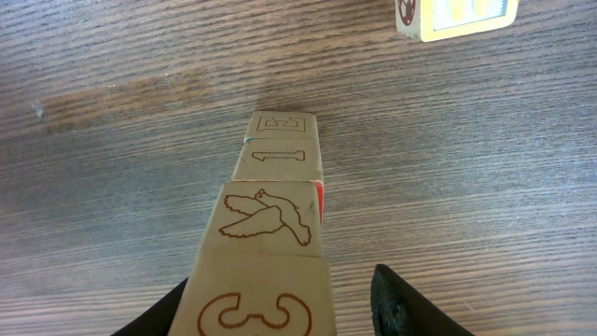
(1) Give the horizontal offset in the image from the fingertips to the tower at column 271, row 224. Give it in mm. A rough figure will do.
Solution: 6 millimeters to the left.
(2) how far sideways is the top cube at column 266, row 303 from the tool tip
Give it in mm. A rough figure will do.
Solution: 5 millimeters to the left.
(3) Using the camera on my hand, how far up or down is the tower at column 271, row 224 from where I point, in mm? A rough figure will do.
Solution: 25 millimeters up.
